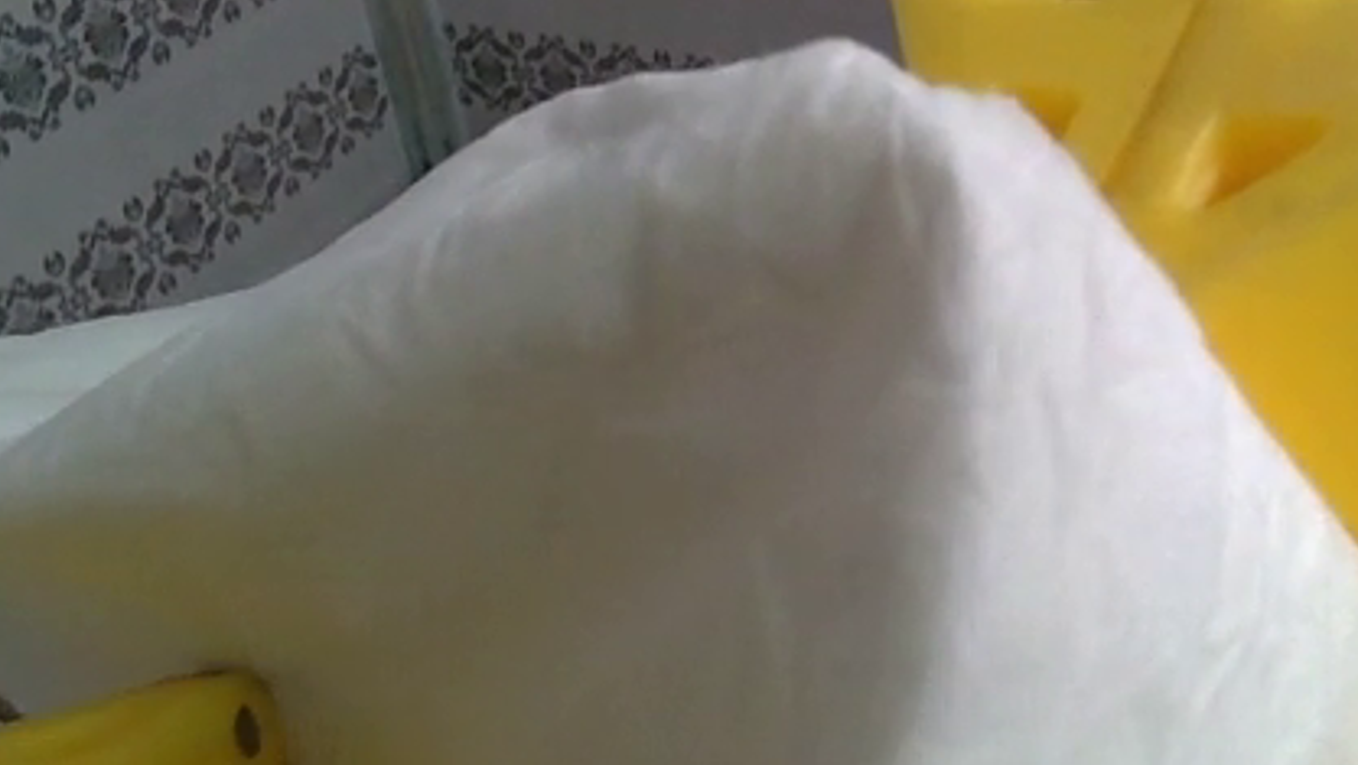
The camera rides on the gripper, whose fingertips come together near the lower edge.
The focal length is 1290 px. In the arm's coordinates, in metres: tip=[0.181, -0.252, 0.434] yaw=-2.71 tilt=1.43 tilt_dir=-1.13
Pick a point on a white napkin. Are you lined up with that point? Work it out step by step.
White napkin: at (776, 564)
Going straight down, the gripper lands at: (829, 748)
Error right in the picture ≈ -0.001 m
Error up in the picture ≈ -0.014 m (measured in the arm's xy plane; from this camera angle, the point appears above the landing spot)
Picture right, in the arm's axes = (cos(yaw), sin(yaw)) = (cos(-2.71), sin(-2.71)) = (-0.908, -0.418)
Picture up, in the arm's axes = (-sin(yaw), cos(yaw)) = (0.418, -0.908)
Move = error right × picture right + error up × picture up = -0.001 × (-0.908, -0.418) + (-0.014) × (0.418, -0.908) = (-0.005, 0.013) m
Goal = tip + move = (0.181, -0.252) + (-0.005, 0.013) = (0.176, -0.239) m
Distance to move = √((-0.005)² + 0.013²) = 0.014 m
Lined up (within 0.02 m)? 0.014 < 0.02, so yes
